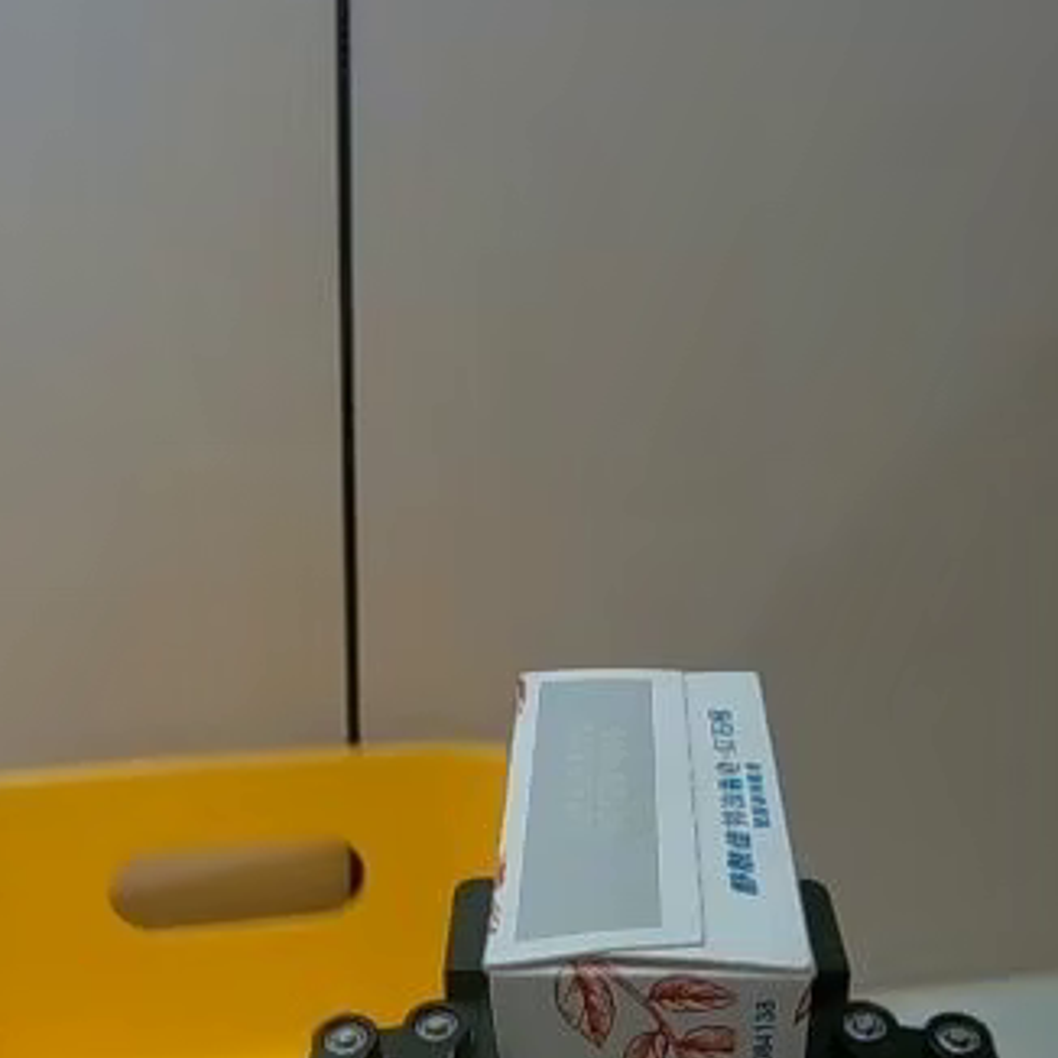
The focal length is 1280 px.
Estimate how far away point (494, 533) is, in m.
0.40
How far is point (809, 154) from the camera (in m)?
0.38
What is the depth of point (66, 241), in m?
0.34
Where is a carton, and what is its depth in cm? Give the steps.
Location: (647, 946)
Endpoints: (490, 936), (802, 924)
Size in the image = sqrt((802 - 490)^2 + (936 - 924)^2) = 312 px
True size: about 3.5 cm
Depth = focal length * true size / size in the image = 1280 * 3.5 / 312 = 14.4 cm
